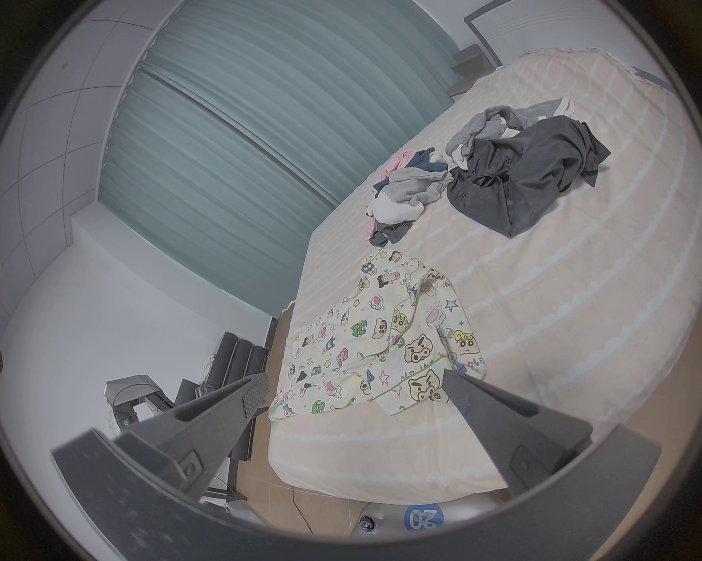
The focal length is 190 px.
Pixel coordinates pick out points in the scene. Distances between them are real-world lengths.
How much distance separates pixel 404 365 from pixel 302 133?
159.3 cm

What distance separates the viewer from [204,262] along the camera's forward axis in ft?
5.79

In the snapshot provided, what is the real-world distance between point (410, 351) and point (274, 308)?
2381mm

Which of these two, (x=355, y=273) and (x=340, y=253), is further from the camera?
(x=340, y=253)

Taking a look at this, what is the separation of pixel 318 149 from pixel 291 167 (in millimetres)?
253

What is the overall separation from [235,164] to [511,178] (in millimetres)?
1765

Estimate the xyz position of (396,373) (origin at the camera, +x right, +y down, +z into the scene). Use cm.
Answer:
(7.4, 14.5, 27.6)

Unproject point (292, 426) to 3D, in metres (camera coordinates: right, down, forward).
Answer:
(-0.156, 0.396, 0.425)

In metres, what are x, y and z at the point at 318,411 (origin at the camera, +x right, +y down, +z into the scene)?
(-0.074, 0.305, 0.388)

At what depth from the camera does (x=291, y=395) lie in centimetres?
47.3

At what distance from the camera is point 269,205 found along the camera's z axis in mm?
1532

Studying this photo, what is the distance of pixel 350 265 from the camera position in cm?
69.2

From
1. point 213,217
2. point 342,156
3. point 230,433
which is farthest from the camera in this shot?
point 213,217

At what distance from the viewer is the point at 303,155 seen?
4.217ft

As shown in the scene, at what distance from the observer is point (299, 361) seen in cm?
56.3

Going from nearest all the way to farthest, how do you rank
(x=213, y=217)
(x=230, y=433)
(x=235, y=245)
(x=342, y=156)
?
(x=230, y=433)
(x=342, y=156)
(x=213, y=217)
(x=235, y=245)

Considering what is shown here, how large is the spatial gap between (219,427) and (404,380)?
26.5 centimetres

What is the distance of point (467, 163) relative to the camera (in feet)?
1.35

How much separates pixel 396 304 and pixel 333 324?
23.4 centimetres

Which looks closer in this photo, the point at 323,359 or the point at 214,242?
the point at 323,359

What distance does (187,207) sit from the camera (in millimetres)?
1390

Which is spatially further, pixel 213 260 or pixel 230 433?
pixel 213 260

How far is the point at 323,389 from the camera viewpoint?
0.40 metres
